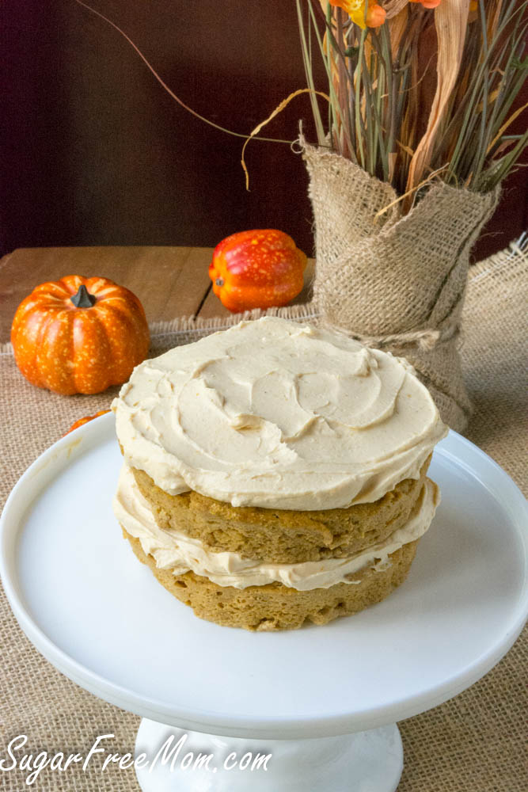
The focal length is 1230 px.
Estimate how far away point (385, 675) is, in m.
0.51
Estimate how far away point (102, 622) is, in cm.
53.1
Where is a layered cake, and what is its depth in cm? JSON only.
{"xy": [276, 474], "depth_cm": 51.2}
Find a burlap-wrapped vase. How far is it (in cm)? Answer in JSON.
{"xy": [396, 269], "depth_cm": 70.6}
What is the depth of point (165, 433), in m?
0.53
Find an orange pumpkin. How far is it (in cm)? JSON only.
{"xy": [79, 335], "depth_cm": 81.5}
